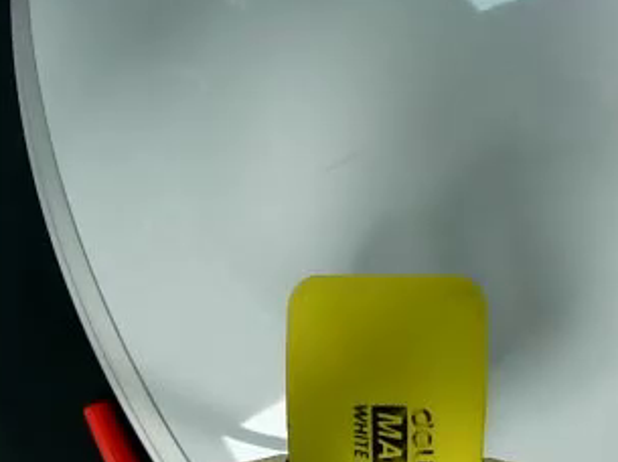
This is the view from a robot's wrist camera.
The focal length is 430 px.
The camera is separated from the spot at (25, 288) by 0.196 m.
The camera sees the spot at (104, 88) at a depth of 0.202 m.
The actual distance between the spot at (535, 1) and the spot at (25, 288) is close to 0.306 m.
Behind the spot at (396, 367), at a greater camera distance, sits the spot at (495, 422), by 0.059 m.
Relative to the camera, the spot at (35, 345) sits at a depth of 0.191 m.
